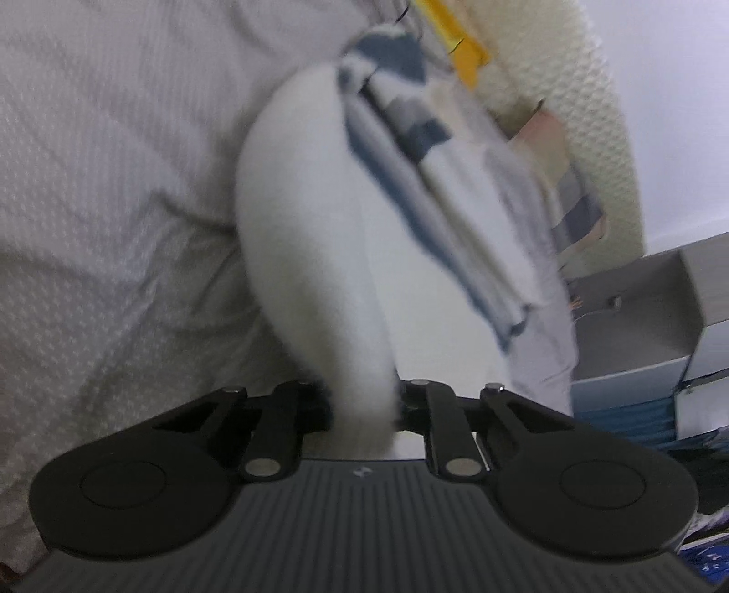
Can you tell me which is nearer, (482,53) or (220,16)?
(220,16)

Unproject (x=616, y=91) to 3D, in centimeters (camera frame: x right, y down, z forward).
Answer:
(94.5, -72.4, 85.2)

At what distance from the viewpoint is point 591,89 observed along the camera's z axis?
88.0 centimetres

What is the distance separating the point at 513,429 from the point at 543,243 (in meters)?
1.13

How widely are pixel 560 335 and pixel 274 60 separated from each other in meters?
1.17

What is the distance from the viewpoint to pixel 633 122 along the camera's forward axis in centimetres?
93.2

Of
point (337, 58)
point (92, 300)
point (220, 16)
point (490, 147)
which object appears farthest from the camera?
point (490, 147)

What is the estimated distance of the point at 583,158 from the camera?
109.7cm

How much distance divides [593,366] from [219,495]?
228.1 cm

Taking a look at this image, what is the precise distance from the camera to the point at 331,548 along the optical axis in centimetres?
4.1

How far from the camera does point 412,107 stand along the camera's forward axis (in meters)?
0.38

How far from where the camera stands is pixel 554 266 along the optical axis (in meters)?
1.17

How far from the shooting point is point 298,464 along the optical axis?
6.2cm

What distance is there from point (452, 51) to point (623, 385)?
87.51 inches

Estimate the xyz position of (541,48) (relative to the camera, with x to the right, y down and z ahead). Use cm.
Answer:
(60.0, -80.2, 82.9)

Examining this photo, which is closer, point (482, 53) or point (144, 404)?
point (144, 404)

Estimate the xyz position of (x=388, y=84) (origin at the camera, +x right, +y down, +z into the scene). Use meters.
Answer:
(0.030, -0.243, 0.363)

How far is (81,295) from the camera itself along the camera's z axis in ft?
0.40

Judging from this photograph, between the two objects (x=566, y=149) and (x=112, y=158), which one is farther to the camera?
(x=566, y=149)

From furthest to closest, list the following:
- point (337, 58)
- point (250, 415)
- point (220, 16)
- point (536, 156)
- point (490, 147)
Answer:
point (536, 156) → point (490, 147) → point (337, 58) → point (220, 16) → point (250, 415)

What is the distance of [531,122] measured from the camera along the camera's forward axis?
0.96 metres

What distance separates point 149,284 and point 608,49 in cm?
143.3

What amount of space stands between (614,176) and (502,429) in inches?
60.90
